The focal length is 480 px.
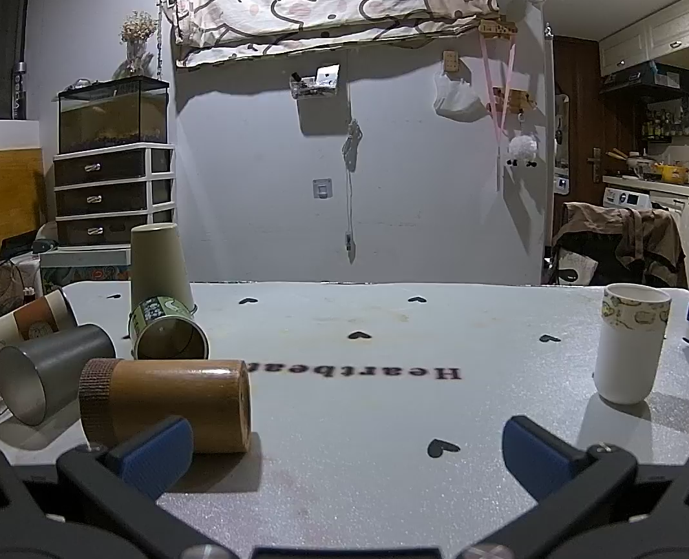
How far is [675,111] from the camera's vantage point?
2.503 meters

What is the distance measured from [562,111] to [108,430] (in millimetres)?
3532

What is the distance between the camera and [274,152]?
134.1 cm

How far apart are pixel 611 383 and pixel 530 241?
3.324 feet

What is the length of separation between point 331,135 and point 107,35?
33.16 inches

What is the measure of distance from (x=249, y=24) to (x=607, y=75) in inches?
108.37

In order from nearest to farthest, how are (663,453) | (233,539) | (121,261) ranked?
(233,539) < (663,453) < (121,261)

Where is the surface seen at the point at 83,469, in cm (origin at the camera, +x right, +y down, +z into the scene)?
(-4.9, 3.5, 7.5)

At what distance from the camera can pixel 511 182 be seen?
4.201 feet

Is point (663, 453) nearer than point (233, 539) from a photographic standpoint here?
No

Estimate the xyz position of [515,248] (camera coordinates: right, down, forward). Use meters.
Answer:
(0.490, -0.091, 1.323)

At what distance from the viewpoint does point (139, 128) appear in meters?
1.179

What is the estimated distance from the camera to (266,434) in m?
0.354

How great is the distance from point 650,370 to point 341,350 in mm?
317

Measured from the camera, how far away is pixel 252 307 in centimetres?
68.2

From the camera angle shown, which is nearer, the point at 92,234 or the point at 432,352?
the point at 432,352

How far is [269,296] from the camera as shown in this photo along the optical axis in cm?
73.0

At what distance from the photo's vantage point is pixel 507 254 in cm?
132.8

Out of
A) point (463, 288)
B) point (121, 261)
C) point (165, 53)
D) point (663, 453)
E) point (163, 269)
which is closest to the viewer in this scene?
point (663, 453)

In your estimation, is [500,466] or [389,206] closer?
[500,466]

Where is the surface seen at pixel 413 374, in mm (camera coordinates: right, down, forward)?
(66, 91, 453)

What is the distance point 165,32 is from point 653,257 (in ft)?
5.340

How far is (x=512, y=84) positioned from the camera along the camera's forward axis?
1200mm
